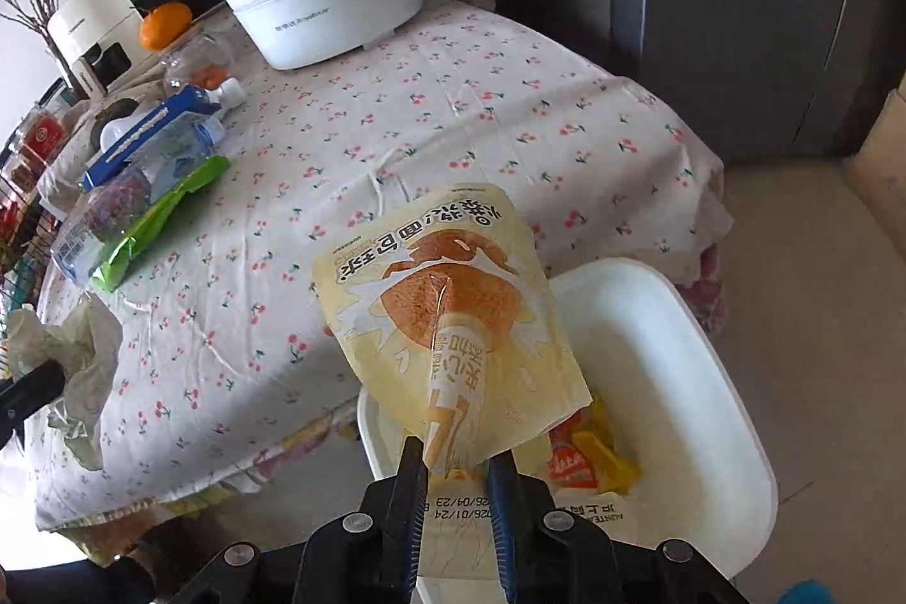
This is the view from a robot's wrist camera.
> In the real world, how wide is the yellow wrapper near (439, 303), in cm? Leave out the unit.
7.1
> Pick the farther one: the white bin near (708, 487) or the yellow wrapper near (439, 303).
white bin
